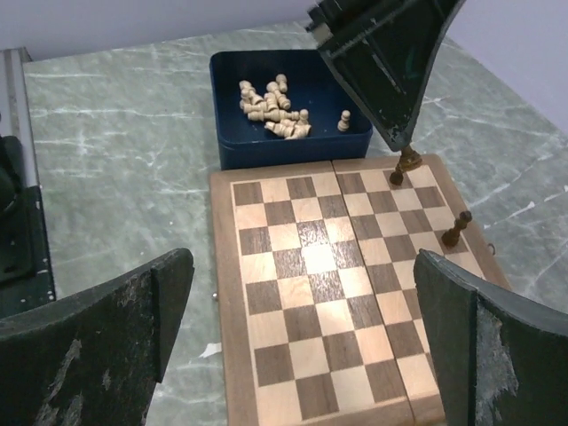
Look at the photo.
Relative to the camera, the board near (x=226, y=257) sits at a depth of 381 mm.
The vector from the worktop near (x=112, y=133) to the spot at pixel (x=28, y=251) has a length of 183 mm.
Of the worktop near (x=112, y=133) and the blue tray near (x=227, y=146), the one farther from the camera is the worktop.
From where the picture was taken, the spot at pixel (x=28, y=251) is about 393 mm away.
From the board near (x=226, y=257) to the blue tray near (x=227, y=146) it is 125 mm.
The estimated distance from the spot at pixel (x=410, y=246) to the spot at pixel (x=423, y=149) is 186 mm.
